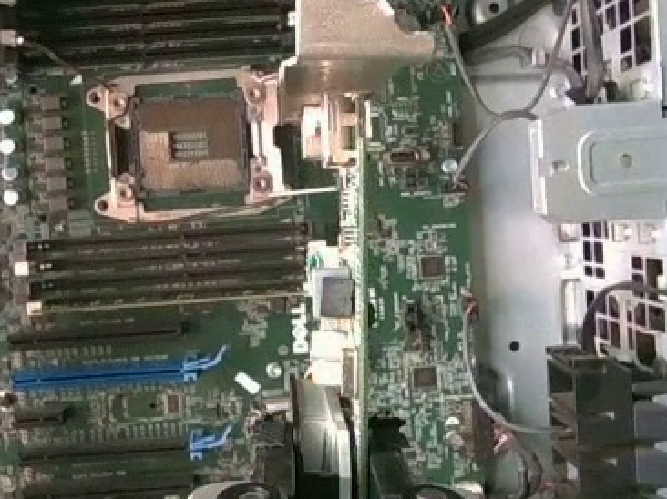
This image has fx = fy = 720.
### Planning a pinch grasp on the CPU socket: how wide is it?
8.5 cm

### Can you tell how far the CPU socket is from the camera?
37.1 cm.

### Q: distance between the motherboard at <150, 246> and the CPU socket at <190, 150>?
Estimated: 5.4 cm.

